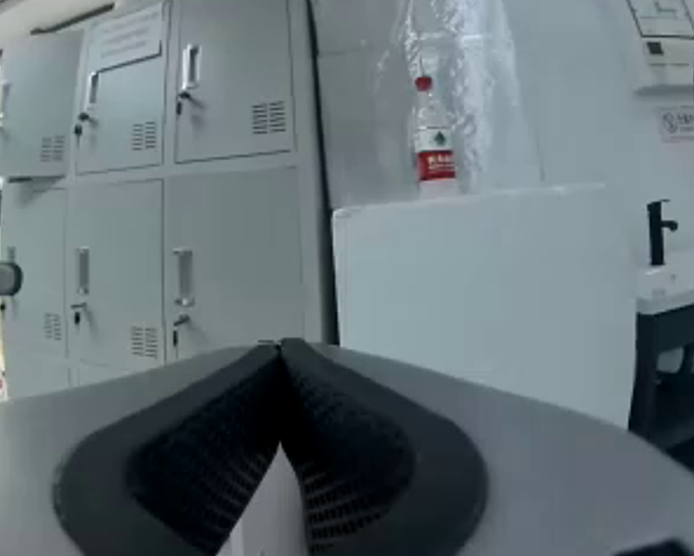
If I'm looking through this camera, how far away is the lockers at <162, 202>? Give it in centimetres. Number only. 65.9
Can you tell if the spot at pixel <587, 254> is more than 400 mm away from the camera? Yep.
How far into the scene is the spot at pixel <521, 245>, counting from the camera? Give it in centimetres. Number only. 55.4
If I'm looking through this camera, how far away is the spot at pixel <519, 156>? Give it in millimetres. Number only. 670
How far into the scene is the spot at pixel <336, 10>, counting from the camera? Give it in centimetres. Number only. 64.7
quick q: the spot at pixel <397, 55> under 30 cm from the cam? Nope.
